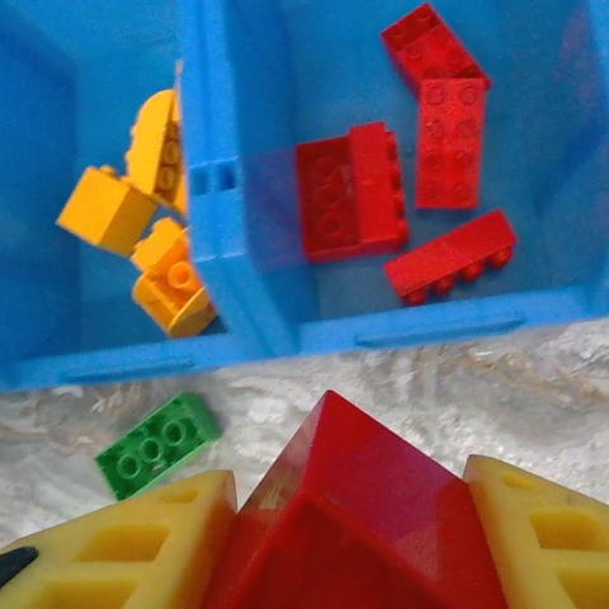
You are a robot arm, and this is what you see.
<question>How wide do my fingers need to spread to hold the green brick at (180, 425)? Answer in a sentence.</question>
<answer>Measured across, the green brick at (180, 425) comes to 3.2 cm.</answer>
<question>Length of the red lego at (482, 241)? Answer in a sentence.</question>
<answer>The longest measurement of the red lego at (482, 241) is around 6.3 cm.</answer>
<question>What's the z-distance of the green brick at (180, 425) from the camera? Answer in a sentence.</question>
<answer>From the viewpoint of this photo, the green brick at (180, 425) is 26.9 cm away.</answer>
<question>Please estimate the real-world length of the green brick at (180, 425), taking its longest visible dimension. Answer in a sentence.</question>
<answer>Judging from the image, the green brick at (180, 425) is about 6.7 cm long.</answer>
